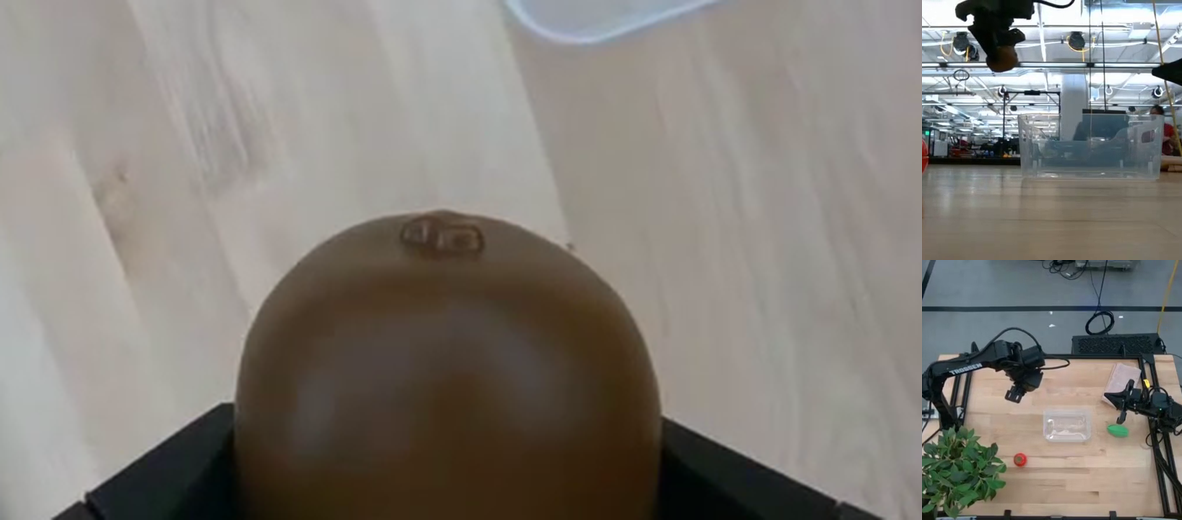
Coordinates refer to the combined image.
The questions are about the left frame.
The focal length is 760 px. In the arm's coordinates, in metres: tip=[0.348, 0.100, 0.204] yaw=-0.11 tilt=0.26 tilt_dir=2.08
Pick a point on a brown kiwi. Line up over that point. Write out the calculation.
Brown kiwi: pixel (445, 463)
Going straight down, the gripper lands at: (448, 448)
Gap right in the image: about 0.002 m
Gap up in the image: about 0.009 m
Image right, in the arm's axes = (cos(yaw), sin(yaw)) = (cos(-0.11), sin(-0.11)) = (0.994, -0.110)
Image up, in the arm's axes = (-sin(yaw), cos(yaw)) = (0.110, 0.994)
Move = gap right * image right + gap up * image up = 0.002 * (0.994, -0.110) + 0.009 * (0.110, 0.994) = (0.003, 0.009) m
Target = tip + move = (0.348, 0.100) + (0.003, 0.009) = (0.351, 0.109) m
Distance to move = sqrt(0.003^2 + 0.009^2) = 0.009 m
Already lined up (within 0.02 m)? 0.009 < 0.02, so yes
